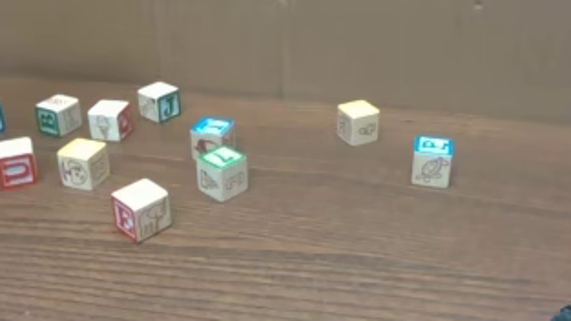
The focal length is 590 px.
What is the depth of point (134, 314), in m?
0.358
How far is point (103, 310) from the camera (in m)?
0.360
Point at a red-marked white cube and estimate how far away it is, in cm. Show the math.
Pixel: (15, 157)
Edges: (9, 139), (20, 185)
Apparent size = sqrt((20 - 9)**2 + (185 - 139)**2) = 47 px
Actual size ~ 4.0 cm
Distance from the camera = focal length * actual size / apparent size = 590 * 4.0 / 47 = 50.2 cm
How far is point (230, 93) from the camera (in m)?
0.666
